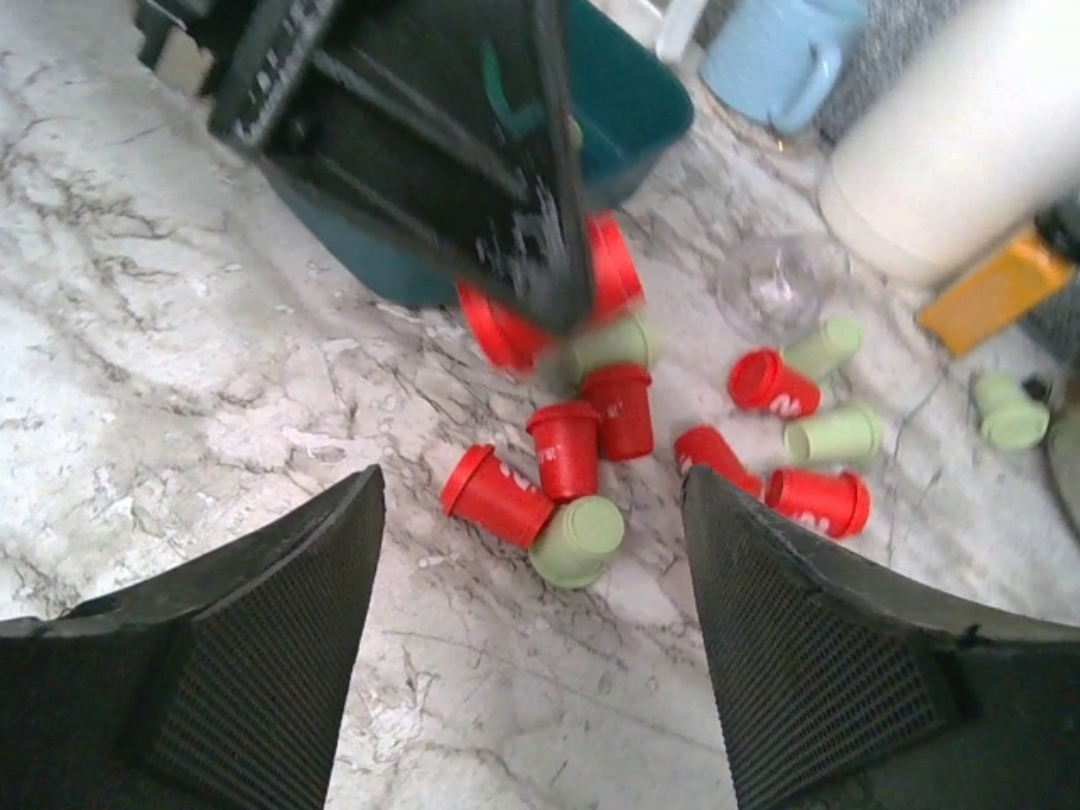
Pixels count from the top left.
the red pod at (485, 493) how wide 0.028 m
